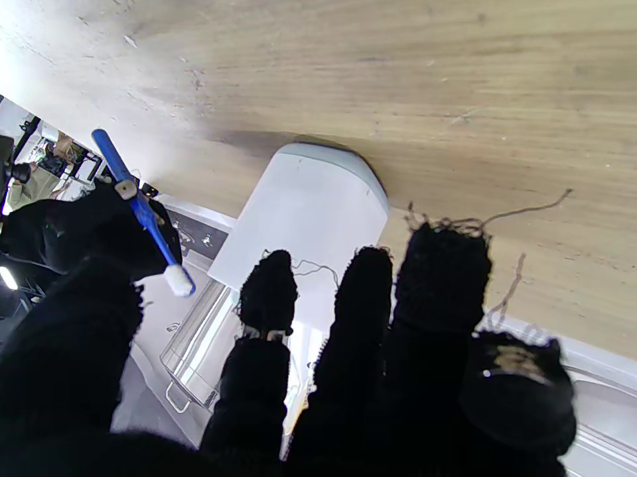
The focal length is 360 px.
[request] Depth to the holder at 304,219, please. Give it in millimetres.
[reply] approximately 236 millimetres
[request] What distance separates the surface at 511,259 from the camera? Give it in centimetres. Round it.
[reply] approximately 29 centimetres
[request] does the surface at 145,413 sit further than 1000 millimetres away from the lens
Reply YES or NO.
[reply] NO
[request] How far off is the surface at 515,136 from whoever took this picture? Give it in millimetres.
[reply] approximately 155 millimetres
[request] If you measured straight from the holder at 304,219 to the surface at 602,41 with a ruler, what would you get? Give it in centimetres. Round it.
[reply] approximately 17 centimetres
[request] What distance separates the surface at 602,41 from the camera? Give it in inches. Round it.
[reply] approximately 4 inches
